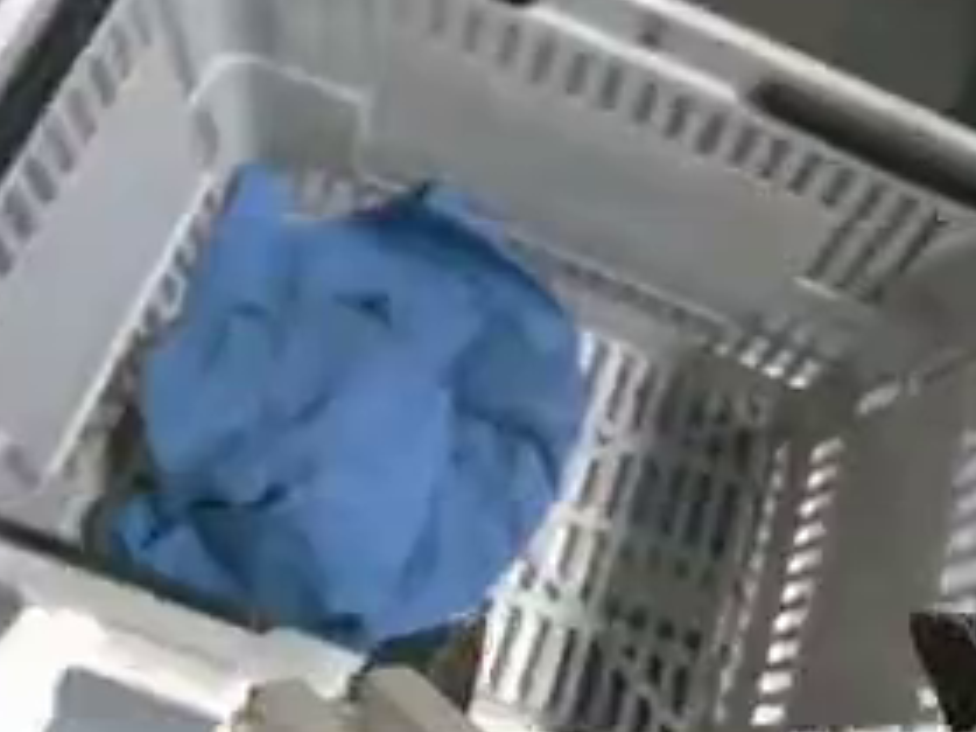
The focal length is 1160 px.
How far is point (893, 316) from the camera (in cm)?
55.2
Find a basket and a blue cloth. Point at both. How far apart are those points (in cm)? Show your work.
Basket: pixel (823, 267), depth ≈ 55.3 cm
Blue cloth: pixel (428, 334), depth ≈ 55.0 cm
Gap across the image ≈ 19.1 cm
Depth gap = 55.3 − 55.0 = 0.3 cm
Distance = √(gap across the image² + depth gap²) = √(19.1² + 0.3²) = 19.1 cm
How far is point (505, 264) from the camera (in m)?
0.568
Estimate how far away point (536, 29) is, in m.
0.480
